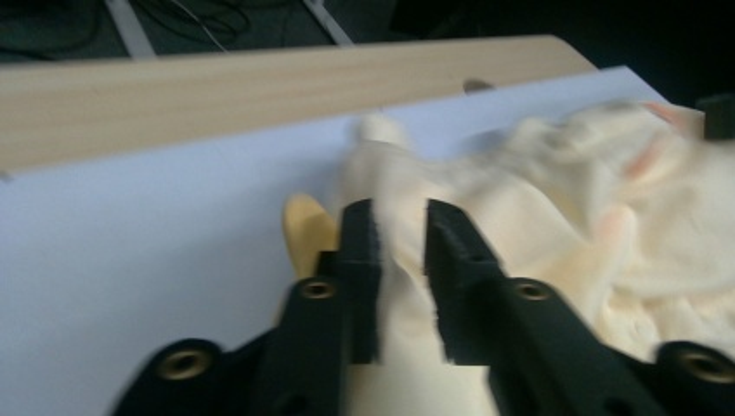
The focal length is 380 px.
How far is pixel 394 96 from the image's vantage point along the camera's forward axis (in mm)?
316

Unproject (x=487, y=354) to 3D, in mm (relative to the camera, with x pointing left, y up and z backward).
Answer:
(-24, -29, -74)

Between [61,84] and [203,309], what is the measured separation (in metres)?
0.172

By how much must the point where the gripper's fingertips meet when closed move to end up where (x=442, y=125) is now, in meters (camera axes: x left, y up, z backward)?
(-0.045, 0.068, -0.162)

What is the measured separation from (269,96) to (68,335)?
18.7 centimetres

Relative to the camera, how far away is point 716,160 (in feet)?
0.715

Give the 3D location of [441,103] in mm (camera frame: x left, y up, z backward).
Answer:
(-57, 82, -292)

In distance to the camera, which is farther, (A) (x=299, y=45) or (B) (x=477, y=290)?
(A) (x=299, y=45)

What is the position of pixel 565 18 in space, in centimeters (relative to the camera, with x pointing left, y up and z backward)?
(-56.4, 54.1, -106.2)

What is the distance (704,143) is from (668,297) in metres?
0.102

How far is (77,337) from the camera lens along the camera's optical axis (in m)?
0.132

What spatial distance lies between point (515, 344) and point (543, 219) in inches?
5.05

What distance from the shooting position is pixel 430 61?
0.369 metres

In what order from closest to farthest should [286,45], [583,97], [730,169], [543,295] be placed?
[543,295] < [730,169] < [583,97] < [286,45]

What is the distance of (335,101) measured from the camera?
286mm

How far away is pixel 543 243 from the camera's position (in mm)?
173

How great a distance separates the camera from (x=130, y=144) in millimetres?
207

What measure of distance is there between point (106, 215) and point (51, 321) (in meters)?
0.046

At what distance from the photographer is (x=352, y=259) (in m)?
0.076

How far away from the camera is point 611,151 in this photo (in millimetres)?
207

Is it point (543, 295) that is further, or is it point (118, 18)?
point (118, 18)

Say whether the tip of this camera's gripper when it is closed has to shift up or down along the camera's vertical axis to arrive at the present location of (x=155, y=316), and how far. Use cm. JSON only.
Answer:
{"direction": "down", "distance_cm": 3.4}

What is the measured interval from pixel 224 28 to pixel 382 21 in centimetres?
73.5

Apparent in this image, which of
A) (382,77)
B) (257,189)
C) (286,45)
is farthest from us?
(286,45)

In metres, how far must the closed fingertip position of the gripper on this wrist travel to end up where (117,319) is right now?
0.111

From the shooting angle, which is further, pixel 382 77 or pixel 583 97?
pixel 583 97

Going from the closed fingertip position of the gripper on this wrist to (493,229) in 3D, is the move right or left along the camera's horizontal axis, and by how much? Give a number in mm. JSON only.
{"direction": "right", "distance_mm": 47}
